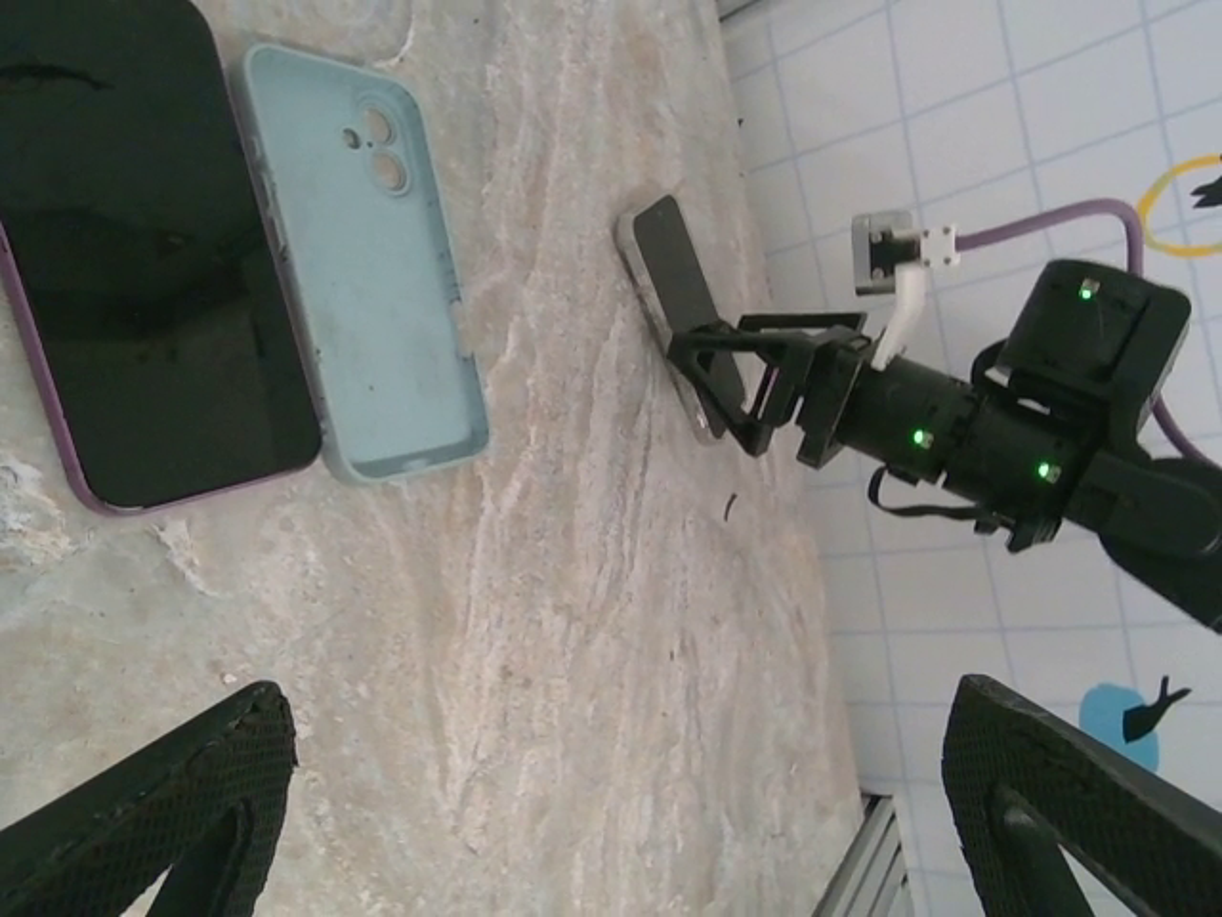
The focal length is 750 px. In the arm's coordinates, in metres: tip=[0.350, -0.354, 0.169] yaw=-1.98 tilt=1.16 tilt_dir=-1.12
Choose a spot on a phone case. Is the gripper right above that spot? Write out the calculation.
Phone case: pixel (337, 128)
Going straight down, the gripper lands at: (79, 703)
Offset right in the image ≈ 0.047 m
Offset up in the image ≈ 0.200 m
Image right, in the arm's axes = (cos(yaw), sin(yaw)) = (cos(-1.98), sin(-1.98)) = (-0.398, -0.917)
Image up, in the arm's axes = (-sin(yaw), cos(yaw)) = (0.917, -0.398)
Move = offset right × image right + offset up × image up = 0.047 × (-0.398, -0.917) + 0.200 × (0.917, -0.398) = (0.165, -0.123) m
Target = tip + move = (0.350, -0.354) + (0.165, -0.123) = (0.515, -0.477) m
Length of the move = √(0.165² + (-0.123)²) = 0.206 m
Lined up (within 0.02 m)? 0.206 ≥ 0.02, so no
